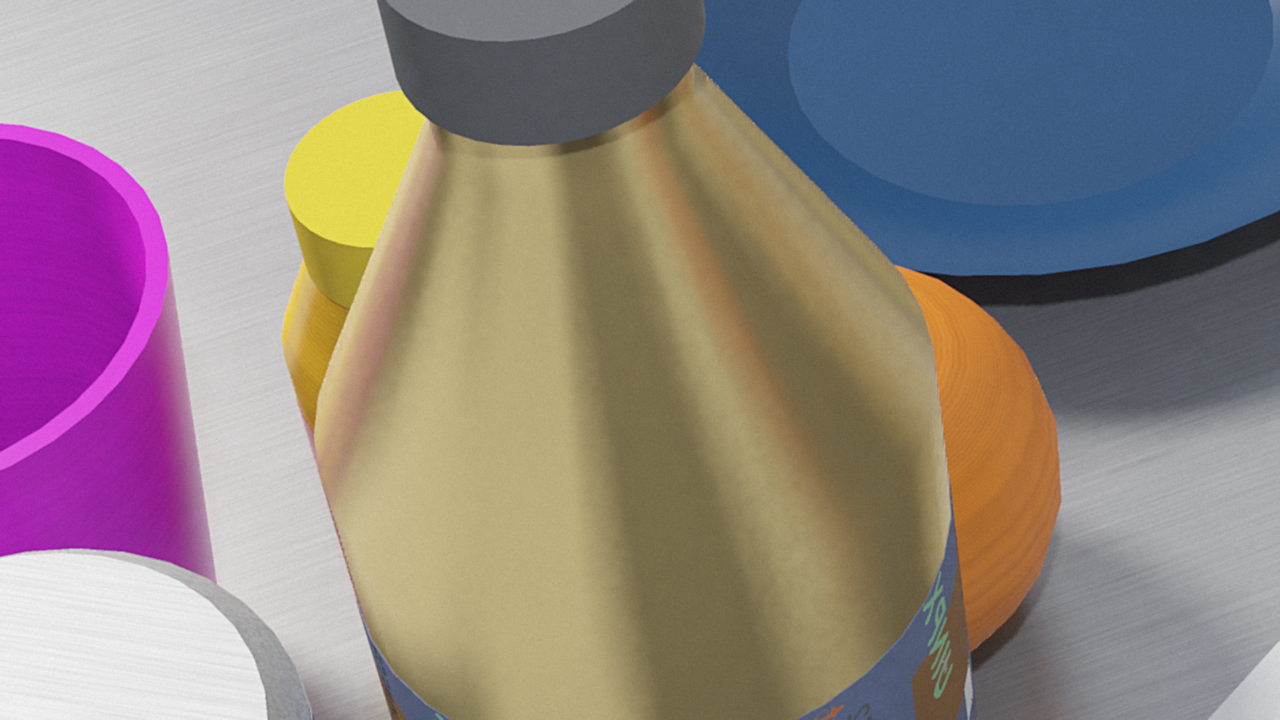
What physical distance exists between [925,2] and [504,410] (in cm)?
28.9

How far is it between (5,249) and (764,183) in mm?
196

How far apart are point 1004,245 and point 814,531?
21.4cm

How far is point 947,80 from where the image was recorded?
622 millimetres

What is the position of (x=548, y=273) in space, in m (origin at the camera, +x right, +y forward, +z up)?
(-0.009, 0.355, 0.008)

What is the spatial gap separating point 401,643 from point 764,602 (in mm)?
41

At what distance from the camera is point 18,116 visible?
655 millimetres

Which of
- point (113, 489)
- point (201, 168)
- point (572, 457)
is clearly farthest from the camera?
point (201, 168)

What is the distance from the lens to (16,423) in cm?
55.3

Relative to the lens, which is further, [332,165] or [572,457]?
[332,165]

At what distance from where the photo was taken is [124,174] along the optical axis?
0.510m

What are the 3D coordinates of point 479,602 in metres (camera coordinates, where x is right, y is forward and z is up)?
(-0.016, 0.370, -0.024)

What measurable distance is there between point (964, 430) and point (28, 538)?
0.413 feet

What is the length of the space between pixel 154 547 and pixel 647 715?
0.489ft

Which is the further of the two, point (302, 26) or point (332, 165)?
point (302, 26)

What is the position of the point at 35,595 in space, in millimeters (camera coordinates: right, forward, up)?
(-67, 412, -26)

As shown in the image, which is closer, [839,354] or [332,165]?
[839,354]

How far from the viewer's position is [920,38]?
0.630 metres

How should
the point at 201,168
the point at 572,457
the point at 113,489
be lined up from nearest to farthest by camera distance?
the point at 572,457 → the point at 113,489 → the point at 201,168

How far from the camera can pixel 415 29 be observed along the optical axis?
13.35 inches

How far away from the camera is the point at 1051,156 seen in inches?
23.88

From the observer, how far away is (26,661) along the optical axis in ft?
1.330

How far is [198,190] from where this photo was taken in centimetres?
63.5
